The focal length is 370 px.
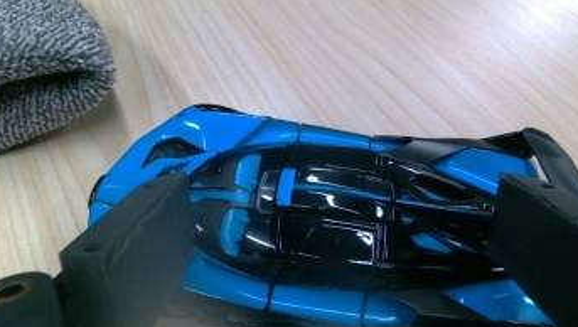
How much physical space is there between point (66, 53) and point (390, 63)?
0.445 feet

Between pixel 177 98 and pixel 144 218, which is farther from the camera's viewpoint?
pixel 177 98

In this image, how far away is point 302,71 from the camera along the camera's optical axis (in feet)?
0.57

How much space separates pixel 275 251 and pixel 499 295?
0.190ft

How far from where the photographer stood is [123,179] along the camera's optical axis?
4.28 inches

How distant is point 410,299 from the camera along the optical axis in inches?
3.52

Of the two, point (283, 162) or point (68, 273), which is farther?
point (283, 162)

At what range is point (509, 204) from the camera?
0.08 metres

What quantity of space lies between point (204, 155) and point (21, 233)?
70mm

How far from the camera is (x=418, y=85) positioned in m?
0.17

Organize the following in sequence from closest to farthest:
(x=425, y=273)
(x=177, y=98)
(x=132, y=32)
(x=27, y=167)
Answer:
1. (x=425, y=273)
2. (x=27, y=167)
3. (x=177, y=98)
4. (x=132, y=32)

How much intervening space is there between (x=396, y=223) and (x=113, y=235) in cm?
6.5

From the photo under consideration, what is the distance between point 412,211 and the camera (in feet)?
0.31

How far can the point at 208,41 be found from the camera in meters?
0.18

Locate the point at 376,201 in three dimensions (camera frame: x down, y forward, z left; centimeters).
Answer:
(1.0, 9.4, -2.3)

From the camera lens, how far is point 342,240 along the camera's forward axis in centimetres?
9.2

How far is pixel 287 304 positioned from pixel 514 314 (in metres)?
0.06

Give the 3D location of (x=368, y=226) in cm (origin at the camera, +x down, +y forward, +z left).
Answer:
(1.6, 9.2, -2.0)

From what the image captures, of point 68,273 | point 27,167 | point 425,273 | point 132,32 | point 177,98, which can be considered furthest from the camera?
point 132,32

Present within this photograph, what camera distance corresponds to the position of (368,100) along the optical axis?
165 mm

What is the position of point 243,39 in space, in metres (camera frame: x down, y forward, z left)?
(-0.062, 0.187, 0.023)

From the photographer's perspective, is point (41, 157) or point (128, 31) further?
point (128, 31)

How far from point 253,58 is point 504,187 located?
0.13 m
